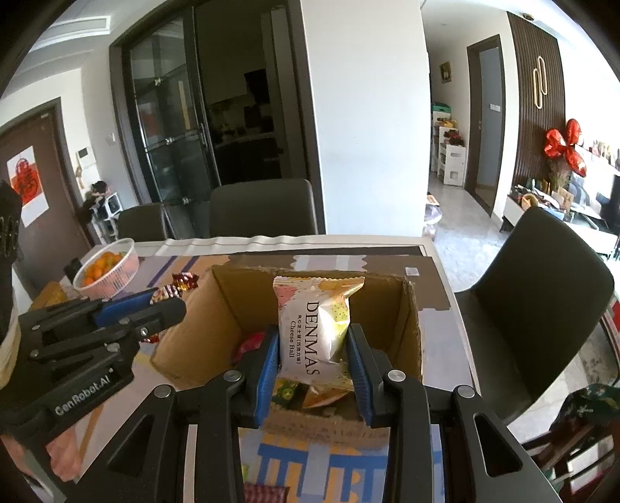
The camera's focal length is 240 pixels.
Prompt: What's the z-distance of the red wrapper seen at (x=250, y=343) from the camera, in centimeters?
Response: 30.5 centimeters

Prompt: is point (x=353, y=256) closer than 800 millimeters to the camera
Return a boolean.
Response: true

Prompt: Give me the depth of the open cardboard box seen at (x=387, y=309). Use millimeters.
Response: 253 millimeters

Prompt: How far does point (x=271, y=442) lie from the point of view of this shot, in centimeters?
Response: 23.2 centimeters

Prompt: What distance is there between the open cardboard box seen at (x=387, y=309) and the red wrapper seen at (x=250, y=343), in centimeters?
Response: 18.4 centimeters

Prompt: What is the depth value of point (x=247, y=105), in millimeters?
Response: 2816 millimeters

